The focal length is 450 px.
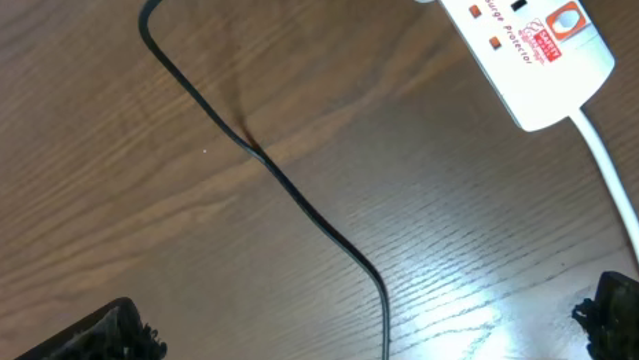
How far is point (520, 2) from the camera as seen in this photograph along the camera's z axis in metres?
0.245

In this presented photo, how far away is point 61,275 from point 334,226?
0.256 m

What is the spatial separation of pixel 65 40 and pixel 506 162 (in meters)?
0.345

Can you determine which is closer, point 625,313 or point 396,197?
point 625,313

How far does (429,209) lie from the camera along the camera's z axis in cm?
31.3

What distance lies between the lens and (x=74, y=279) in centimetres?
40.9

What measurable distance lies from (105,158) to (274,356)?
211mm

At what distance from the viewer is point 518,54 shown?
0.828ft

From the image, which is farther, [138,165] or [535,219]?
[138,165]

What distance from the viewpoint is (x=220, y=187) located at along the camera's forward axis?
1.152ft

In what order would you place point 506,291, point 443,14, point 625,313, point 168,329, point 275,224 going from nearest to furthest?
point 625,313 → point 443,14 → point 506,291 → point 275,224 → point 168,329

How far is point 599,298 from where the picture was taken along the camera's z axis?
3.29 inches

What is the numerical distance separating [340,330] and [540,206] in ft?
0.580

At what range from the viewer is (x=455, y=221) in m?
0.310

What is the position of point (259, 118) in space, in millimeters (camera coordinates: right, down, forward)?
(-44, -45, 330)

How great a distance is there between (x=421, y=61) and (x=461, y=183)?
88 millimetres

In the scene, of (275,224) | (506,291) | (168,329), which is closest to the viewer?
(506,291)

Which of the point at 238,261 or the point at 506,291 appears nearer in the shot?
the point at 506,291

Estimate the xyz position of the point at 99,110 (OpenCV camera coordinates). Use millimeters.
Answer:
(-173, -55, 364)

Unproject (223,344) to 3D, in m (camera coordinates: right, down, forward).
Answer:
(-0.079, 0.137, 0.384)

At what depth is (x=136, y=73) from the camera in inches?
13.70

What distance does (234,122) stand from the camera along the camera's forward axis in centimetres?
33.6

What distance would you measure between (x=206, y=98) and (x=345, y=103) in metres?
0.106
